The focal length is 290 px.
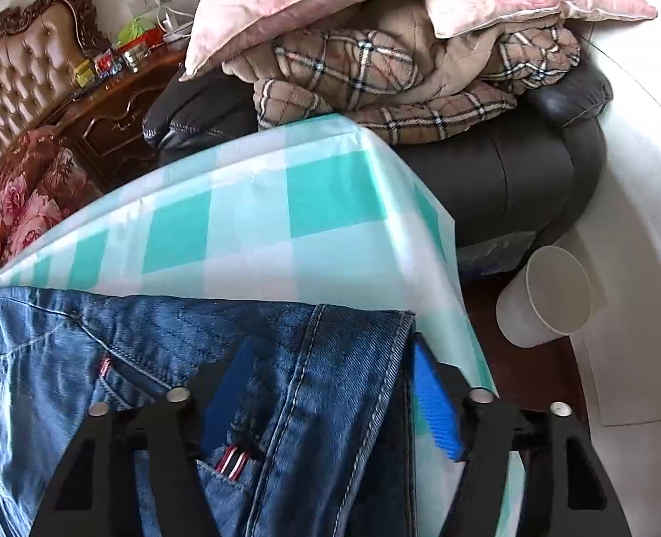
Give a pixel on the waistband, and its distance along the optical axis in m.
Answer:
(352, 377), 0.108 m

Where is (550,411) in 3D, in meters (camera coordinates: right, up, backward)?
(0.068, -0.044, -0.060)

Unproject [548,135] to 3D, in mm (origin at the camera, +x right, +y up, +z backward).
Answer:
(401, 243, -371)

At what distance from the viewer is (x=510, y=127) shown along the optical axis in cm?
37.7

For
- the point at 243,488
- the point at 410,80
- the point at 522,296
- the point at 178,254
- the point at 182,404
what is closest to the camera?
the point at 182,404

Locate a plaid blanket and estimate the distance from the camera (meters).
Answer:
(375, 74), 0.318 meters

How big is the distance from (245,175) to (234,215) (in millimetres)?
34

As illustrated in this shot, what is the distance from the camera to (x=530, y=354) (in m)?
0.651

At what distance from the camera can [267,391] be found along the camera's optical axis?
0.365 feet

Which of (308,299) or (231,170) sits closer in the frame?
(308,299)

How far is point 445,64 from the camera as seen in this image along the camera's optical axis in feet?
1.015

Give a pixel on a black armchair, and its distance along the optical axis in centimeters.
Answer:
[506,176], 38.0 centimeters

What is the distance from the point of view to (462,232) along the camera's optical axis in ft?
1.521

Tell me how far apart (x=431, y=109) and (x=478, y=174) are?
0.395 feet

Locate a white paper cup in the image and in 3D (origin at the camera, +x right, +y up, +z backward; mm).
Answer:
[547, 298], at (548, -75, -568)

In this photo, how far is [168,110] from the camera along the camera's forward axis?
1.065ft

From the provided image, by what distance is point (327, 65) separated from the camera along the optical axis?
305 mm

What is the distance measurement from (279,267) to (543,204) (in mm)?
513

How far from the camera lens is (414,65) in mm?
307

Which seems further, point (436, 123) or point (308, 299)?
point (436, 123)

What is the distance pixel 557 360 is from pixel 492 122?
704 millimetres
